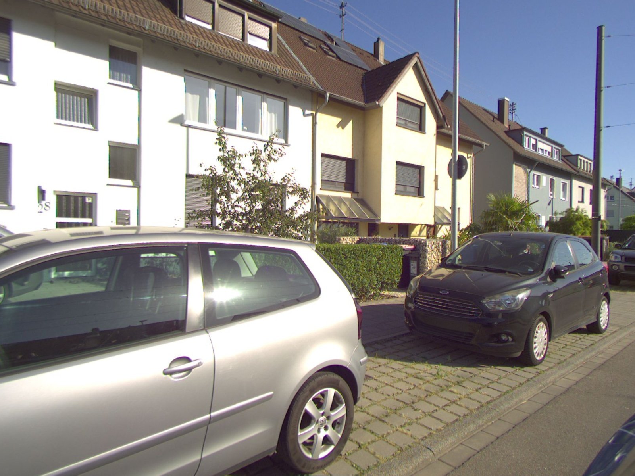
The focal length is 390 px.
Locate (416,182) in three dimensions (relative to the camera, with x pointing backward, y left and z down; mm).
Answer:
(-17389, -4379, -2371)

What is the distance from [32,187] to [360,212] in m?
11.0

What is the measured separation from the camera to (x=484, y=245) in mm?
5790

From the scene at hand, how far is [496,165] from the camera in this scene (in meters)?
27.0

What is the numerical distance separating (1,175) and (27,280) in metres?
9.48

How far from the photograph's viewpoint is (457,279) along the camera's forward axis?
16.0 ft

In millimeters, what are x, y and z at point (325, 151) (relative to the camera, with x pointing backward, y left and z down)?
(-14935, -305, -3171)

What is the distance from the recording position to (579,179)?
112ft

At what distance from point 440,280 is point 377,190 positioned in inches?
440

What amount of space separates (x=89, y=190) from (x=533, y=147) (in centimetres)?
2883

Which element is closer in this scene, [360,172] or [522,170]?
[360,172]

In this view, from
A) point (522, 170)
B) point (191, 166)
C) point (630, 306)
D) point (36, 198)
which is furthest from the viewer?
point (522, 170)

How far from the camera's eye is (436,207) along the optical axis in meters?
19.5

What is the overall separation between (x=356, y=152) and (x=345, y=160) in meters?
0.63

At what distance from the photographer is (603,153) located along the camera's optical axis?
16414mm

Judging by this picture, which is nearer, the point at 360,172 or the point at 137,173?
the point at 137,173

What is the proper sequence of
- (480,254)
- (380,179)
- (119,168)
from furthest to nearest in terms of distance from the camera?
(380,179)
(119,168)
(480,254)

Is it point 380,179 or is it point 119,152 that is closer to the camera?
point 119,152

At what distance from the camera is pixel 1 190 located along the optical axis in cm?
885

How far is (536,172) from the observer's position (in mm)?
28752

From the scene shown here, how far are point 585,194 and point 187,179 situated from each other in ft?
123

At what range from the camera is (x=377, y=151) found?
15.9 metres

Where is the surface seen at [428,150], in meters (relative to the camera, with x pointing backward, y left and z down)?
(-17.65, -5.01, -3.75)
